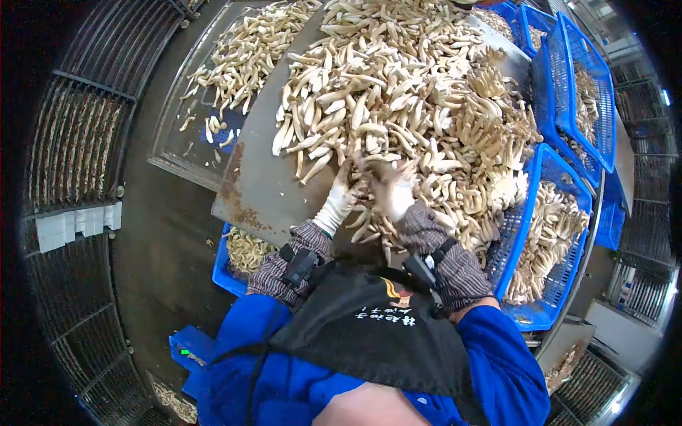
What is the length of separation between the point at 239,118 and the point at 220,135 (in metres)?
0.154

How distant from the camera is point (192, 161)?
2.525ft

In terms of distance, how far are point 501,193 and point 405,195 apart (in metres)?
0.295

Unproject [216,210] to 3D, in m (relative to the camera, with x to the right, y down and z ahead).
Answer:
(-0.417, -0.005, 0.567)

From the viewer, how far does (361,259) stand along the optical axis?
1.948ft

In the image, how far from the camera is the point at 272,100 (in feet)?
1.793

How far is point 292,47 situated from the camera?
21.39 inches

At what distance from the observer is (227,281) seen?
1.167 metres

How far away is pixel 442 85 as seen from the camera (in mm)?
491

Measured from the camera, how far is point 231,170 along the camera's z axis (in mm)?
554

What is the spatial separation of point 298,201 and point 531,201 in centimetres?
64.6

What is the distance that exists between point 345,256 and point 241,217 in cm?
32.2

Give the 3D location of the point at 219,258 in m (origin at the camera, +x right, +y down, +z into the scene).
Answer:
(-0.782, 0.270, 1.081)

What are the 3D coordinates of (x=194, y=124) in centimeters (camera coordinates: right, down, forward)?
(-73.1, -40.5, 74.3)

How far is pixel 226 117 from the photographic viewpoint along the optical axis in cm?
67.8

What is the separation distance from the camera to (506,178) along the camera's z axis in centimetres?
47.9

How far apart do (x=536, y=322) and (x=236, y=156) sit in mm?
1159
